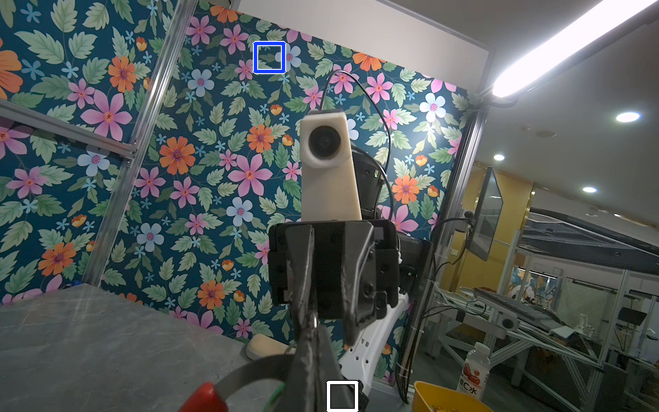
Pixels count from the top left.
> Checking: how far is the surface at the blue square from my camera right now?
29.7 in.
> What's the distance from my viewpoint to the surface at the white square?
2.4 in.
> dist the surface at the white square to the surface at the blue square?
34.4 in.
